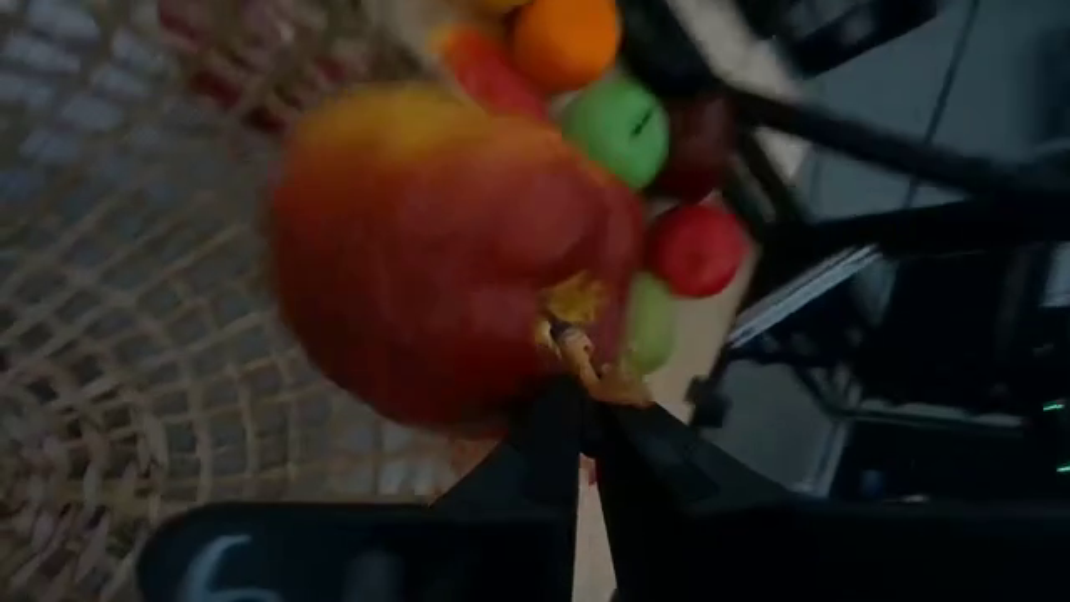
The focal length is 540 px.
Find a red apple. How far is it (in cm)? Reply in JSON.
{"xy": [699, 117], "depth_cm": 42.0}
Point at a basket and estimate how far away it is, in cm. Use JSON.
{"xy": [173, 412], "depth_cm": 26.6}
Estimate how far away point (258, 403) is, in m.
0.29
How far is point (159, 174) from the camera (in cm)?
25.7
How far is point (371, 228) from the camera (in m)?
0.11
